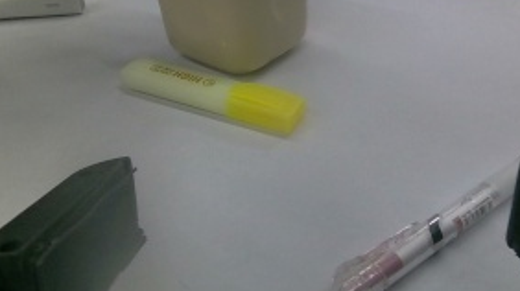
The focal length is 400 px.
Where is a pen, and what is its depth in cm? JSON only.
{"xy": [434, 231], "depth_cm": 15.8}
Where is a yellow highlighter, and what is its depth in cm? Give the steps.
Location: (212, 94)
Edge pixels: (207, 111), (218, 75)
Apparent span = √((218 - 207)² + (111 - 75)²) = 38 px
Actual span ≈ 2.3 cm
Distance from the camera = focal length × actual span / apparent span = 400 × 2.3 / 38 = 24.2 cm
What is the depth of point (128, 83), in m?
0.250
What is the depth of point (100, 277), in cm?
7.1
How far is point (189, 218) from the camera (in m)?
0.177
